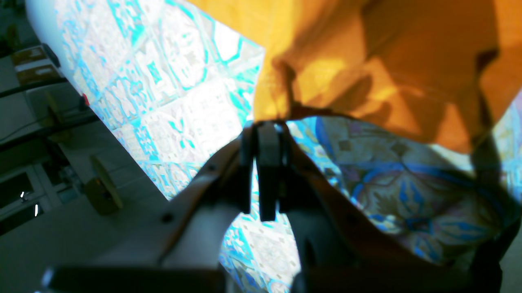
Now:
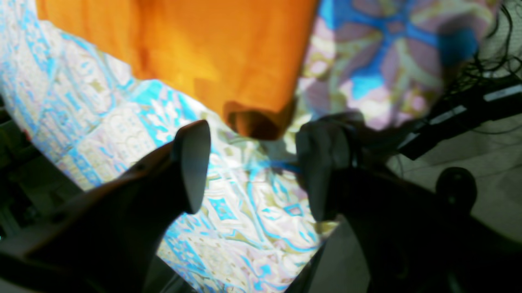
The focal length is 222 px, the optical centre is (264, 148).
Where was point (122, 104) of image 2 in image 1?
[214, 79]
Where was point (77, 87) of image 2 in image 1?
[165, 58]
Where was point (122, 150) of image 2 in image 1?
[197, 127]
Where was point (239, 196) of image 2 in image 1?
hidden
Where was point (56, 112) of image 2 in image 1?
[130, 81]
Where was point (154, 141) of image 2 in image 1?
[241, 121]
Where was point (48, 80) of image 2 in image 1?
[131, 48]
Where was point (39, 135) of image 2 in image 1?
[101, 102]
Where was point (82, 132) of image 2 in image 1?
[154, 104]
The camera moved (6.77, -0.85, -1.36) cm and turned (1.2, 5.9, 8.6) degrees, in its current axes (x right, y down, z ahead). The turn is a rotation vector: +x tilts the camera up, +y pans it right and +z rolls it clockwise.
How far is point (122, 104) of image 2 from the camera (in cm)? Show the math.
In image 1: (214, 79)
Lens distortion: small
With the camera's turn undone = (214, 79) rotated by (-1.2, -5.9, -8.6) degrees = (180, 92)
Parallax in x = 180 - 122 = 58 px
Pixels from centre = 180 - 264 = -84 px
Depth = (focal length · move right - pixels from centre · move ahead) / parallax = (222 · 6.77 - (-84) · (-1.36)) / 58 = (1502.94 - 114.24) / 58 = 1388.7 / 58 = 23.9 cm
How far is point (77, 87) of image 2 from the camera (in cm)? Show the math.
In image 1: (165, 58)
Lens distortion: small
With the camera's turn undone = (165, 58) rotated by (-1.2, -5.9, -8.6) degrees = (124, 77)
Parallax in x = 124 - 77 = 47 px
Pixels from centre = 124 - 264 = -140 px
Depth = (focal length · move right - pixels from centre · move ahead) / parallax = (222 · 6.77 - (-140) · (-1.36)) / 47 = (1502.94 - 190.4) / 47 = 1312.54 / 47 = 27.9 cm
